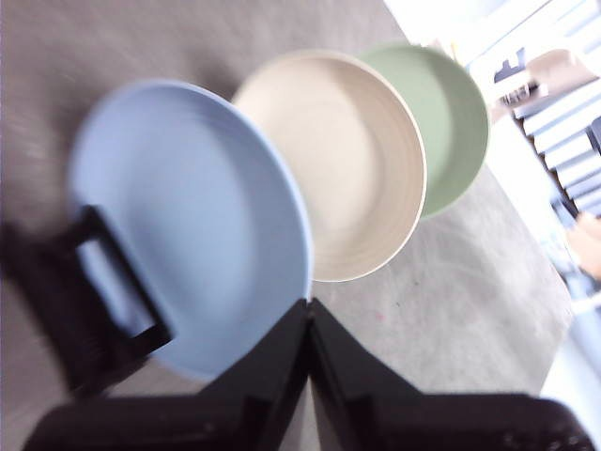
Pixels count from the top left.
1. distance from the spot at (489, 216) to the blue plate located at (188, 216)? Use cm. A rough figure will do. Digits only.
58
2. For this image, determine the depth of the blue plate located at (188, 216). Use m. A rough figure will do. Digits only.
0.30
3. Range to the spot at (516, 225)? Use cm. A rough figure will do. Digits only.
77
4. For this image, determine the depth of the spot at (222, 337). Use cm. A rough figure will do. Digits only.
30
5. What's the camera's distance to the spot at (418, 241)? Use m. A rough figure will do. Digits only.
0.59
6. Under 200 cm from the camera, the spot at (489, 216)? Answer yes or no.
yes
